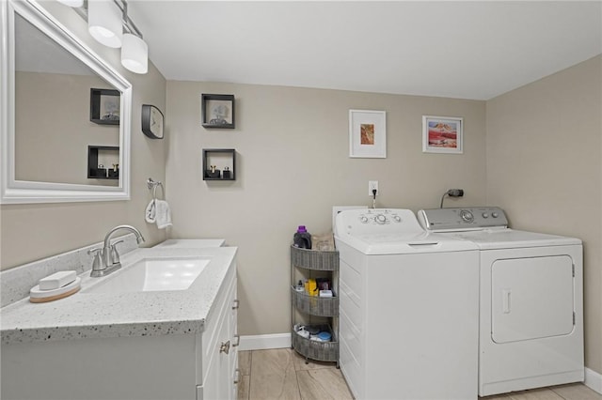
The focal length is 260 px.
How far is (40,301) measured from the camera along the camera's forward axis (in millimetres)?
787

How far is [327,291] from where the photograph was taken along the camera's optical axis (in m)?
2.02

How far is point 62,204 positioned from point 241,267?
4.43ft

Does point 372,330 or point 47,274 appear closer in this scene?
point 47,274

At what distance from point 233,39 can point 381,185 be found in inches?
63.4

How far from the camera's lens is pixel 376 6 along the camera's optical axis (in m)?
1.29

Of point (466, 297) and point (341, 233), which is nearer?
point (466, 297)

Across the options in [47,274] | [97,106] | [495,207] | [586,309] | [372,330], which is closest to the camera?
[47,274]

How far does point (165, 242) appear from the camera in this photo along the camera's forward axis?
196cm

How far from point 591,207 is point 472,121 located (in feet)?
3.79

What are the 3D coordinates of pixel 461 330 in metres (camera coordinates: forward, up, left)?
(1.55, -0.77, -0.95)

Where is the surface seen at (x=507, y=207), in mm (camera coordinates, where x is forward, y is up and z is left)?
(2334, -71, -1831)

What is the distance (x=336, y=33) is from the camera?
1513 millimetres

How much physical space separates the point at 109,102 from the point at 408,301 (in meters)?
1.88

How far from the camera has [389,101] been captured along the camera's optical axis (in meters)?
2.39

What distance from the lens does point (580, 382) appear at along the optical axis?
178 centimetres

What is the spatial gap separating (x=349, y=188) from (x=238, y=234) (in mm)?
1032

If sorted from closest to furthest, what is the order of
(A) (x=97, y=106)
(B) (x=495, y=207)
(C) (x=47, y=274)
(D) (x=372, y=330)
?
(C) (x=47, y=274) < (A) (x=97, y=106) < (D) (x=372, y=330) < (B) (x=495, y=207)

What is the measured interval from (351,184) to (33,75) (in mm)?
1991

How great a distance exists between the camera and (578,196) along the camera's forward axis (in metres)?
1.82

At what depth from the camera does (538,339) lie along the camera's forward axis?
1.69 metres

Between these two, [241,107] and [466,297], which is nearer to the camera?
[466,297]

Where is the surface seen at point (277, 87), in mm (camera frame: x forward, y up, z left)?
(2219, 948, 194)
